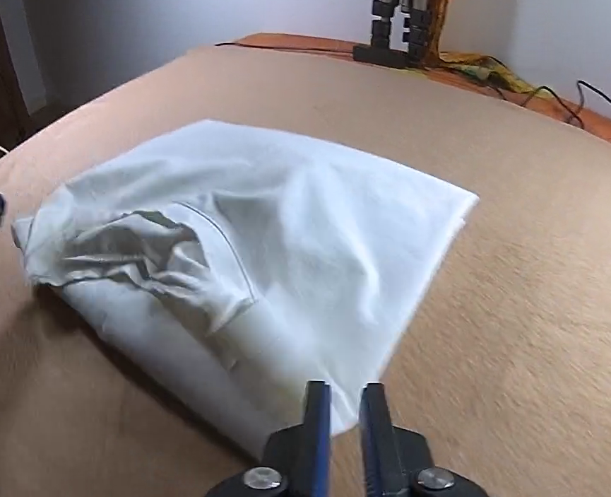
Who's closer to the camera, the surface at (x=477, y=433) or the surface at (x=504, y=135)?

The surface at (x=477, y=433)

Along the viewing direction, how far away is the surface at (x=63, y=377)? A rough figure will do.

8 inches

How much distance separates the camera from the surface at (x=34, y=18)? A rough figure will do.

45 inches

